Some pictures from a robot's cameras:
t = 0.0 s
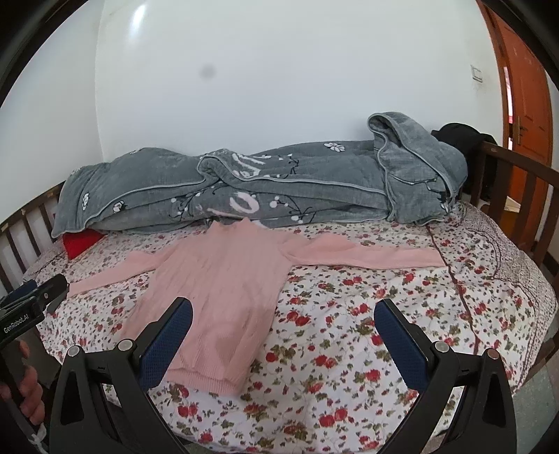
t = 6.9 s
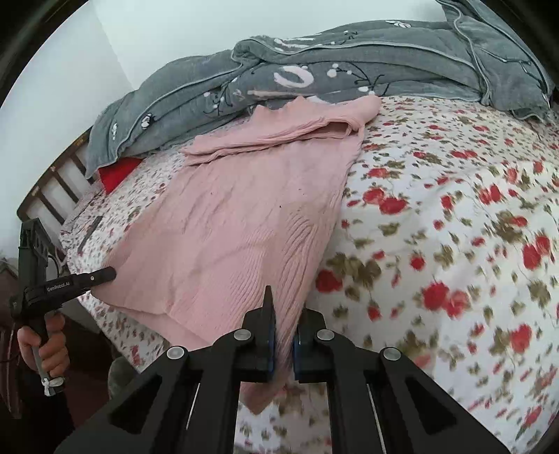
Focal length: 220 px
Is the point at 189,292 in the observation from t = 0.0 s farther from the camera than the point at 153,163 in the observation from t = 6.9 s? no
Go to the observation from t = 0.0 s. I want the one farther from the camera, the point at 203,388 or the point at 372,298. the point at 372,298
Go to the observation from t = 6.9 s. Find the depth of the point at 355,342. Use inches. ~4.6 inches
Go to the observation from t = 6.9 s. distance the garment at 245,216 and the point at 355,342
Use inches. ~5.9 inches
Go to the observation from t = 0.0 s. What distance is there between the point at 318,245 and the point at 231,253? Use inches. ~9.3 inches
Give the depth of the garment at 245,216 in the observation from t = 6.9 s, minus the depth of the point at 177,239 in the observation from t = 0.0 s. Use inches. -18.6 inches
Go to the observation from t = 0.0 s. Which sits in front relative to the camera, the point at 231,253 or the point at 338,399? the point at 338,399
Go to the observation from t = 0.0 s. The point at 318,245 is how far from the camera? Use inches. ~21.2 inches
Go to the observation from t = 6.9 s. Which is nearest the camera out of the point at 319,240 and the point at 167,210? the point at 319,240
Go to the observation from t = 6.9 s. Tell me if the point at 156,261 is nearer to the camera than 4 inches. no
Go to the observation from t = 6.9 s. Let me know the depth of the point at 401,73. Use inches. ~12.4 inches
